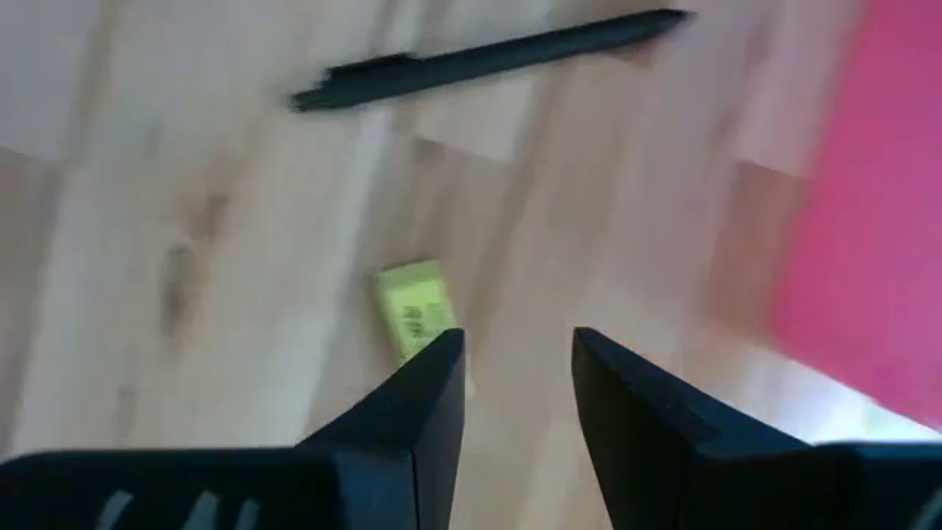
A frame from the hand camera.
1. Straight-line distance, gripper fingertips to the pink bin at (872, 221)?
about 18.5 cm
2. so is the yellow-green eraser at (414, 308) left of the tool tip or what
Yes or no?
yes
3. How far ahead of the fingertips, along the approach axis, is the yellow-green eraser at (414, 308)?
about 5.5 cm
